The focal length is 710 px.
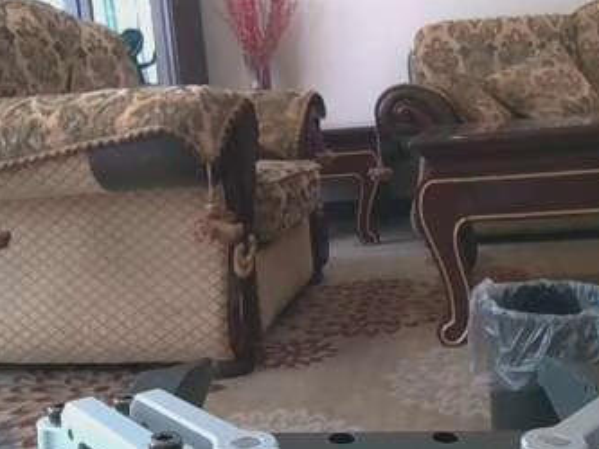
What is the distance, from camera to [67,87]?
2.084m

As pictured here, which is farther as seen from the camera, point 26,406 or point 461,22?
point 461,22

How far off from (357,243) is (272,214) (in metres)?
1.358

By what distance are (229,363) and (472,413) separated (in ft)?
1.917

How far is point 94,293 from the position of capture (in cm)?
169.7

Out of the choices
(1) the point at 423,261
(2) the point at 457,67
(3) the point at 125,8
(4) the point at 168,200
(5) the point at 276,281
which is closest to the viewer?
(4) the point at 168,200

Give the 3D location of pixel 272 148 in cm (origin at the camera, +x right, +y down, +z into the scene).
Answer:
(-8.3, -24.7, 230.7)

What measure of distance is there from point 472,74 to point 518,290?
225.8cm

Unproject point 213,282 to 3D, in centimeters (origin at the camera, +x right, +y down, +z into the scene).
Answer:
(-19.4, 13.3, 163.7)

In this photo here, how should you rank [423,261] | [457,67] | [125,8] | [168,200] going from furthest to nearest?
1. [125,8]
2. [457,67]
3. [423,261]
4. [168,200]

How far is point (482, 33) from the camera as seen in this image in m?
3.323

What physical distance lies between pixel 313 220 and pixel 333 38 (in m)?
1.685

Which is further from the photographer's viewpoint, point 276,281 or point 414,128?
point 414,128

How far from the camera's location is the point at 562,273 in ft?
7.512

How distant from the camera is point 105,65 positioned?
2.354 m

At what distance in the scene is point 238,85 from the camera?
3.822 metres

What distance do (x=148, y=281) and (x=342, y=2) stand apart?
8.267 feet

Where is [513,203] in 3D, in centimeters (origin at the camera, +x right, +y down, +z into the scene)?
(50.9, -4.9, 165.4)

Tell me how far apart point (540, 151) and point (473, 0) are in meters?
2.230

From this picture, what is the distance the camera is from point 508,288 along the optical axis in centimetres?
124.0

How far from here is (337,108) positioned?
3792mm

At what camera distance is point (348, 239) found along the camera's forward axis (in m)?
3.259

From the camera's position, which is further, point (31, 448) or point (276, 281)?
point (276, 281)
